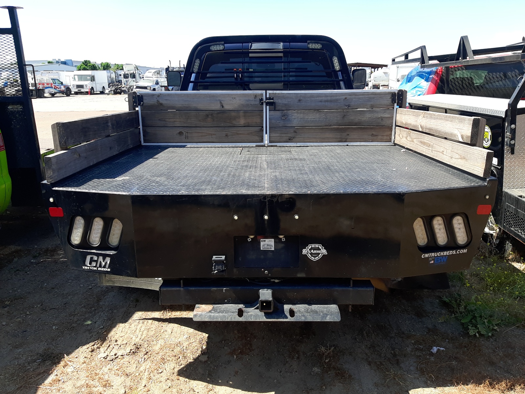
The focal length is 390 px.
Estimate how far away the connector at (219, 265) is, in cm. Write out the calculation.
Edges: (218, 255), (218, 272)
True size: about 8.7 cm
Size in the image = 272 - 255 = 17 px
Distance = focal length * true size / size in the image = 390 * 8.7 / 17 = 199.6 cm
